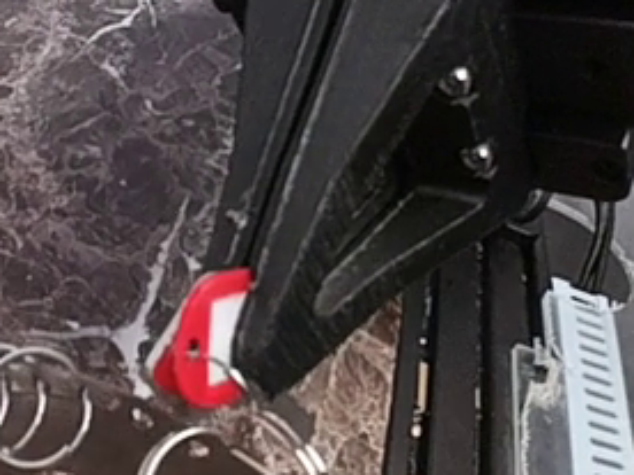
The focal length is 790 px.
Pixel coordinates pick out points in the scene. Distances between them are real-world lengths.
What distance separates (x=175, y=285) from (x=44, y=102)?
14.4 cm

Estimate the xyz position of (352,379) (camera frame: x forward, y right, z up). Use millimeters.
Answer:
(337, 15, -62)

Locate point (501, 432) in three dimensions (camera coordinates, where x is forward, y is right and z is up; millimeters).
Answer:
(339, 82, -88)

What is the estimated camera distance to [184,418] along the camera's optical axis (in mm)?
293

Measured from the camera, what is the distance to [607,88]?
0.491 feet

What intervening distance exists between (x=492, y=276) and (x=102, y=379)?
22.6cm

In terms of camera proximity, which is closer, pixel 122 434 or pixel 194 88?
pixel 122 434

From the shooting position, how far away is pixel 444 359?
36.5 cm

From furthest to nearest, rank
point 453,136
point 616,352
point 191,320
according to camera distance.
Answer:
1. point 616,352
2. point 453,136
3. point 191,320

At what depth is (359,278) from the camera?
145mm

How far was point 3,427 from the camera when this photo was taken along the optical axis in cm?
25.9

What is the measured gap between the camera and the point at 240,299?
0.129 metres

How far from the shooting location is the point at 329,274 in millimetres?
141

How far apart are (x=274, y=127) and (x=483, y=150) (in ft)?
0.144

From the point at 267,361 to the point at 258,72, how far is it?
0.053 meters

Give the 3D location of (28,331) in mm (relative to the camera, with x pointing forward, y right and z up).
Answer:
(295, -113, -39)

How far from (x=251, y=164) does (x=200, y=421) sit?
0.182 metres

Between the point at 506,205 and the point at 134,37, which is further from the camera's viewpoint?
the point at 134,37

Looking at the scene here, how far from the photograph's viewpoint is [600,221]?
50.6cm

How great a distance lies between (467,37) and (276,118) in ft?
0.120

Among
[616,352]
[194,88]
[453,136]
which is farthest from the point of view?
[194,88]

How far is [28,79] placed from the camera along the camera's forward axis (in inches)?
16.52

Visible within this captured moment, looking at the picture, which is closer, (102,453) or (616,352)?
(102,453)
